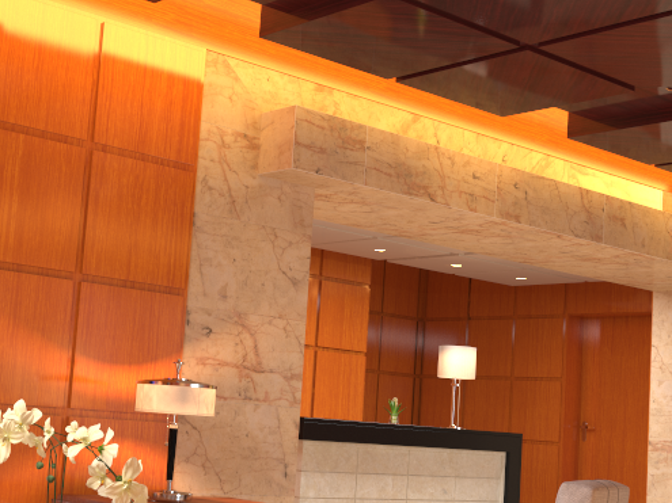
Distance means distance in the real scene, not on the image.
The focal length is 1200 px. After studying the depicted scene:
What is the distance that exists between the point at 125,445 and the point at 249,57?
2.72m

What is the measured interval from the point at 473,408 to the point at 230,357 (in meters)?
8.80

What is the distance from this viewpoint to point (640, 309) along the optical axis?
1450 centimetres

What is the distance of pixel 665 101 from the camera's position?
8124mm

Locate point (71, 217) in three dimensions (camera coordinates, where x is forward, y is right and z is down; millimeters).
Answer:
(7048, -1567, -201)

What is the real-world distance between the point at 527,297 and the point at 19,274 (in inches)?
392

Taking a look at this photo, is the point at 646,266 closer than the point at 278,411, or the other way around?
the point at 278,411

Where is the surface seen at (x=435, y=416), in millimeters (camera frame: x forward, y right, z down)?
(16633, 1359, 2284)

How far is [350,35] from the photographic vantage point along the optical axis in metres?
6.83

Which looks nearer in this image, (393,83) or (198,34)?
(198,34)

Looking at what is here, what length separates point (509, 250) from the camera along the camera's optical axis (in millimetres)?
10681

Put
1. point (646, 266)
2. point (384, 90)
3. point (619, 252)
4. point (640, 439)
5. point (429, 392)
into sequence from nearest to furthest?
point (384, 90), point (619, 252), point (646, 266), point (640, 439), point (429, 392)

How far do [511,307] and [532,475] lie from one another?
2204 mm

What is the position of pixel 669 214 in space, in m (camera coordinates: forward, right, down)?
(10.80, 2.93, -0.32)

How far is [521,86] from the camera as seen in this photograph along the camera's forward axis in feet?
25.0

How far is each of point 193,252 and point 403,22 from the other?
2.12 metres

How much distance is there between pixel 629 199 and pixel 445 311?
19.7 ft

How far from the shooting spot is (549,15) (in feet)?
20.8

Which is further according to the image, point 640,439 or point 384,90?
point 640,439

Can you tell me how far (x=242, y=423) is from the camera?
787 cm

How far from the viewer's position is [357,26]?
6662 millimetres

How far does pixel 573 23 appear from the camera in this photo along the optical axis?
6.44m

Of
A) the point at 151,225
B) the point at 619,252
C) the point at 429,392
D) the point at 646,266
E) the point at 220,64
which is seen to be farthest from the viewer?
the point at 429,392
